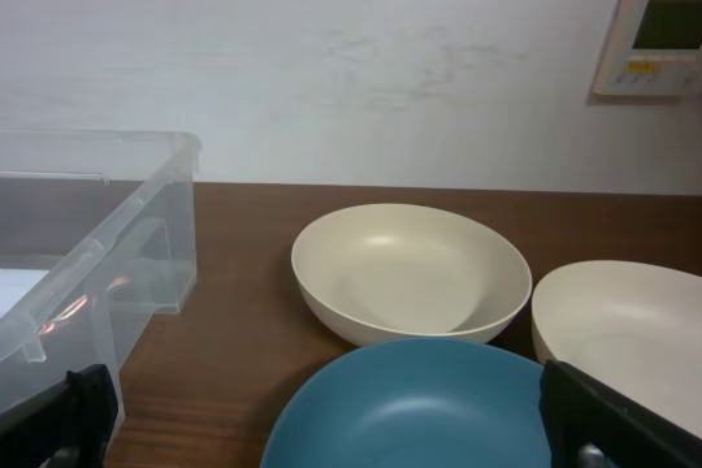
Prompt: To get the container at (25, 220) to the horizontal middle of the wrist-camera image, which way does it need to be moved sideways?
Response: right

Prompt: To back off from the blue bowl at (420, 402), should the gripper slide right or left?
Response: left

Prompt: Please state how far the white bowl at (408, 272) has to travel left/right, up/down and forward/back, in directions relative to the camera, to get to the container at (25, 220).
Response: left: 37.9 cm, then up: 5.2 cm, then back: 0.8 cm

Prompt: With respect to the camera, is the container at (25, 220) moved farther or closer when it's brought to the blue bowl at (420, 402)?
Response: closer

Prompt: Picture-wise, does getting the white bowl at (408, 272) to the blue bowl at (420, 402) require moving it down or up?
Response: down

